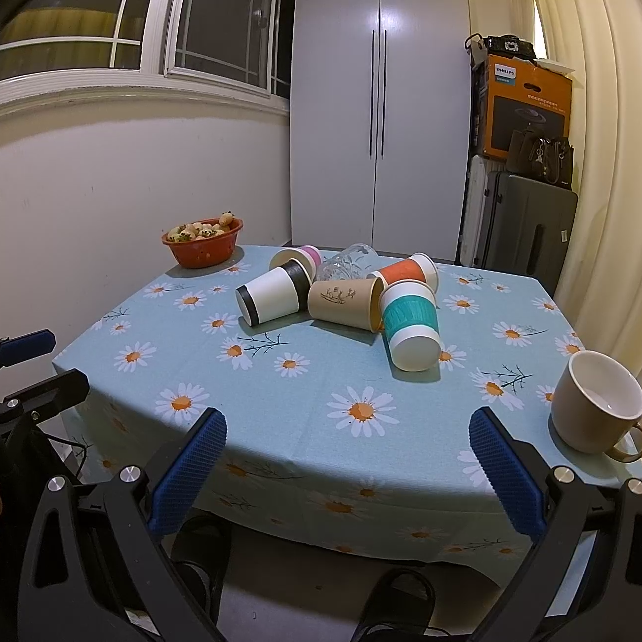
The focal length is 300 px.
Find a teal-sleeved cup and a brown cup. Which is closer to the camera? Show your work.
Teal-sleeved cup: at (408, 304), depth: about 33.0 cm
Brown cup: at (337, 301), depth: about 37.1 cm
Compare the depths: 33.0 < 37.1
Closer to the camera: teal-sleeved cup
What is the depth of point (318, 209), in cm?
169.7
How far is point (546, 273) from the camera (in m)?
1.089
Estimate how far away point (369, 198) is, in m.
1.599
